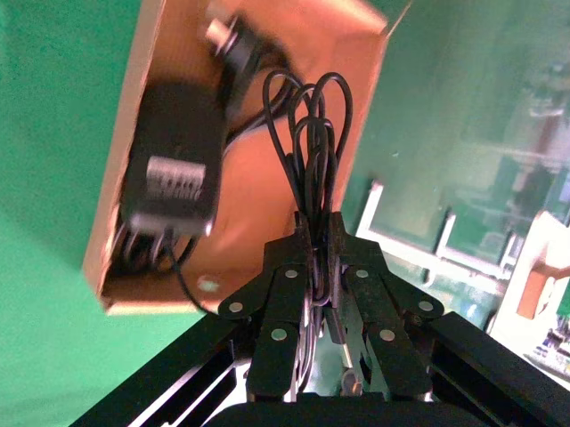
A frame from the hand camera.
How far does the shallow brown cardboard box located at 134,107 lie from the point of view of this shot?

About 9.0 inches from the camera.

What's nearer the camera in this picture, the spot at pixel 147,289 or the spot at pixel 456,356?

The spot at pixel 456,356 sits closer.

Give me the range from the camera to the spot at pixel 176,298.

The depth is 10.6 inches.

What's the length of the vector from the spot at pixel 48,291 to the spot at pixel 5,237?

The distance is about 1.8 inches.

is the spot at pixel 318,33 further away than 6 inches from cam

Yes.

